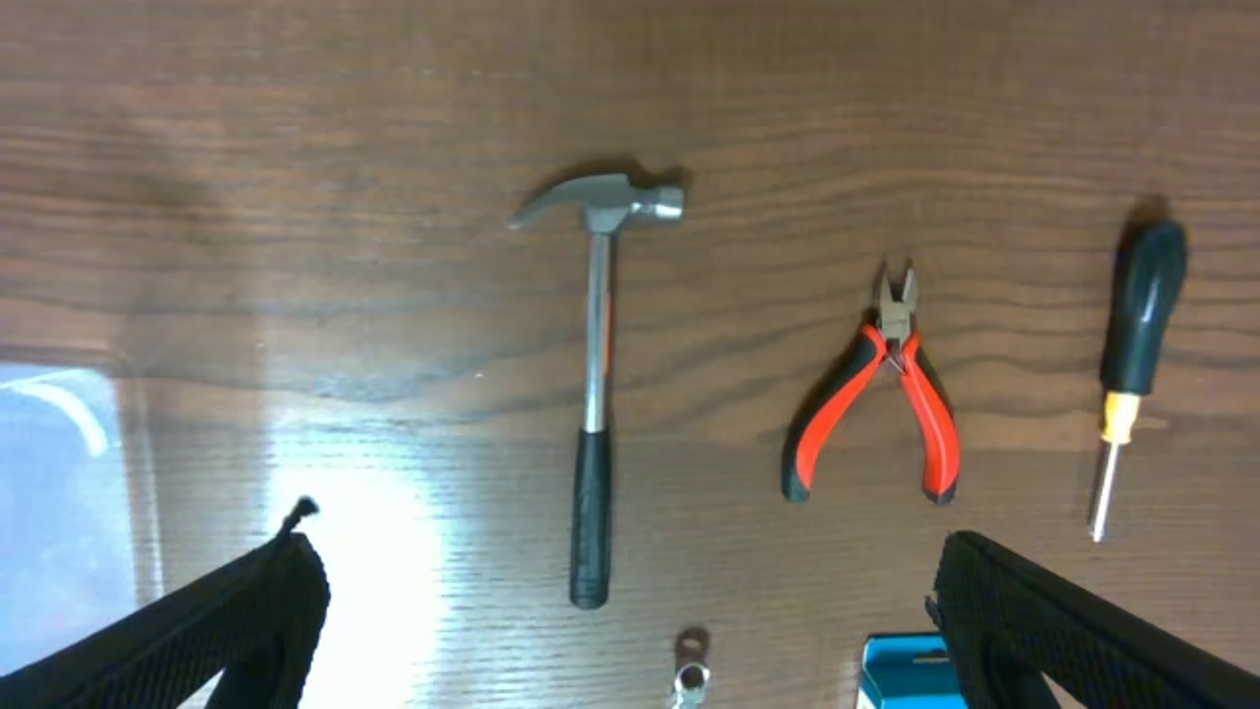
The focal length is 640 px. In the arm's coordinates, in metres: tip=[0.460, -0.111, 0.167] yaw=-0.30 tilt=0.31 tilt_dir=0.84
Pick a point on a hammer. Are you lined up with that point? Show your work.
Hammer: at (595, 396)
Going straight down, the gripper lands at: (571, 373)
Gap right in the image: about 0.009 m
Gap up in the image: about -0.010 m
Image right, in the arm's axes = (cos(yaw), sin(yaw)) = (cos(-0.30), sin(-0.30)) = (0.955, -0.296)
Image up, in the arm's axes = (-sin(yaw), cos(yaw)) = (0.296, 0.955)
Move = gap right * image right + gap up * image up = 0.009 * (0.955, -0.296) + (-0.010) * (0.296, 0.955) = (0.006, -0.012) m
Goal = tip + move = (0.460, -0.111) + (0.006, -0.012) = (0.466, -0.123) m
Length of the move = sqrt(0.006^2 + (-0.012)^2) = 0.013 m
Lined up (within 0.02 m)? 0.013 < 0.02, so yes
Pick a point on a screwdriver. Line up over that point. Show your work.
Screwdriver: at (1133, 355)
Going straight down, the gripper lands at: (571, 373)
Gap right in the image: about 0.245 m
Gap up in the image: about 0.007 m
Image right, in the arm's axes = (cos(yaw), sin(yaw)) = (cos(-0.30), sin(-0.30)) = (0.955, -0.296)
Image up, in the arm's axes = (-sin(yaw), cos(yaw)) = (0.296, 0.955)
Move = gap right * image right + gap up * image up = 0.245 * (0.955, -0.296) + 0.007 * (0.296, 0.955) = (0.236, -0.066) m
Goal = tip + move = (0.460, -0.111) + (0.236, -0.066) = (0.696, -0.177) m
Length of the move = sqrt(0.236^2 + (-0.066)^2) = 0.245 m
Already lined up (within 0.02 m)? 0.245 >= 0.02, so no
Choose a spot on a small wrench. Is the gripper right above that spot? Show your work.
Small wrench: at (688, 678)
Going straight down, the gripper lands at: (571, 373)
Gap right in the image: about 0.053 m
Gap up in the image: about -0.149 m
Image right, in the arm's axes = (cos(yaw), sin(yaw)) = (cos(-0.30), sin(-0.30)) = (0.955, -0.296)
Image up, in the arm's axes = (-sin(yaw), cos(yaw)) = (0.296, 0.955)
Move = gap right * image right + gap up * image up = 0.053 * (0.955, -0.296) + (-0.149) * (0.296, 0.955) = (0.007, -0.158) m
Goal = tip + move = (0.460, -0.111) + (0.007, -0.158) = (0.467, -0.269) m
Length of the move = sqrt(0.007^2 + (-0.158)^2) = 0.158 m
Lined up (within 0.02 m)? 0.158 >= 0.02, so no
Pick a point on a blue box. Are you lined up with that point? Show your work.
Blue box: at (906, 676)
Going straight down, the gripper lands at: (571, 373)
Gap right in the image: about 0.158 m
Gap up in the image: about -0.149 m
Image right, in the arm's axes = (cos(yaw), sin(yaw)) = (cos(-0.30), sin(-0.30)) = (0.955, -0.296)
Image up, in the arm's axes = (-sin(yaw), cos(yaw)) = (0.296, 0.955)
Move = gap right * image right + gap up * image up = 0.158 * (0.955, -0.296) + (-0.149) * (0.296, 0.955) = (0.107, -0.189) m
Goal = tip + move = (0.460, -0.111) + (0.107, -0.189) = (0.567, -0.300) m
Length of the move = sqrt(0.107^2 + (-0.189)^2) = 0.217 m
Lined up (within 0.02 m)? 0.217 >= 0.02, so no
